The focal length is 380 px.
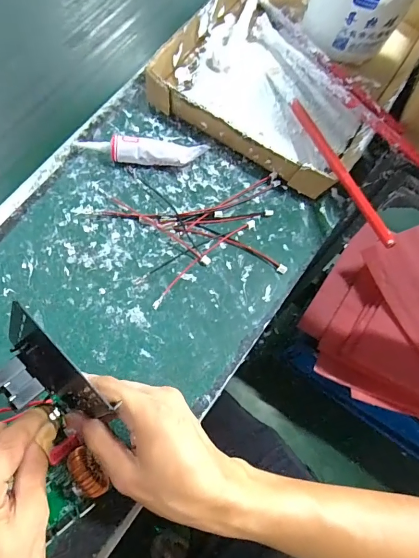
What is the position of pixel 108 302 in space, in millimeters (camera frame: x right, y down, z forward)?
(-97, 23, 352)

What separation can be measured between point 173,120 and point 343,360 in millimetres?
649

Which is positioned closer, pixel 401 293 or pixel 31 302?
pixel 31 302

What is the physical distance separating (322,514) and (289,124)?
0.389 m

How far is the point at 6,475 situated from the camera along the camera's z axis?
20.5 centimetres

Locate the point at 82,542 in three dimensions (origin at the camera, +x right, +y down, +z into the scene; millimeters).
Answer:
(-103, 214, 280)

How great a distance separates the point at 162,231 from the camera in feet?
1.258

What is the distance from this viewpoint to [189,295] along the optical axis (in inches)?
14.27

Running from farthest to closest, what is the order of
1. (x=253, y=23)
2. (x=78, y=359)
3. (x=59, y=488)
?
(x=253, y=23) → (x=78, y=359) → (x=59, y=488)

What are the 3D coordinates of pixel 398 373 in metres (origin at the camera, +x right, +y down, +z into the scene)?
(0.397, 0.202, 0.810)

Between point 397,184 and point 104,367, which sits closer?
point 104,367

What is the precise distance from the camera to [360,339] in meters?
0.844

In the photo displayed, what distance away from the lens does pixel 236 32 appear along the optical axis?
489mm

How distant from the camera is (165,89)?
0.411 m

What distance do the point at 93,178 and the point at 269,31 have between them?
28.0 centimetres

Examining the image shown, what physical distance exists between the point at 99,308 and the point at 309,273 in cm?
83.8

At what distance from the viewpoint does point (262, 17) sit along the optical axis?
0.485 metres

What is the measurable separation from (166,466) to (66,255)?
0.230 metres

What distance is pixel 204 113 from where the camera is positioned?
0.409m

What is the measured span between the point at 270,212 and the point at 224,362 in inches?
6.45

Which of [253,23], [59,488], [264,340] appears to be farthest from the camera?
[264,340]

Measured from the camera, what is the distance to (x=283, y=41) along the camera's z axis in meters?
0.471
